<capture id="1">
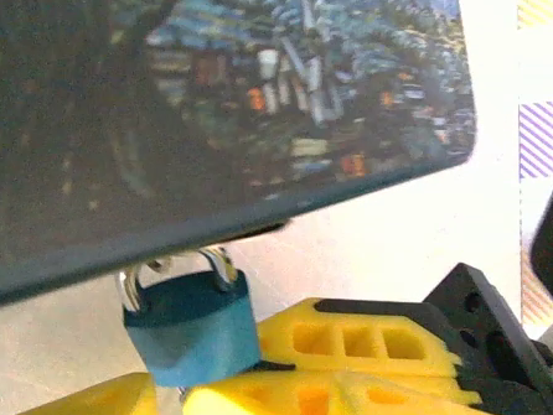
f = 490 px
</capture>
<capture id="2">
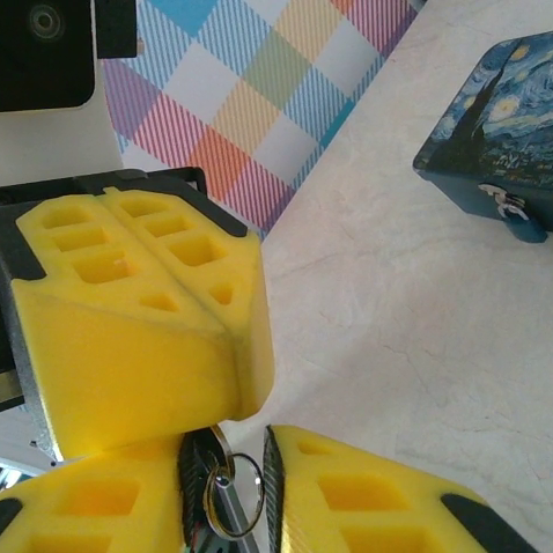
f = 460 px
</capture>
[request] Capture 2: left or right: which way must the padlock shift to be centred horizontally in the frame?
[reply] Left
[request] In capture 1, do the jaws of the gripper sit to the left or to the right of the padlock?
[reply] Right
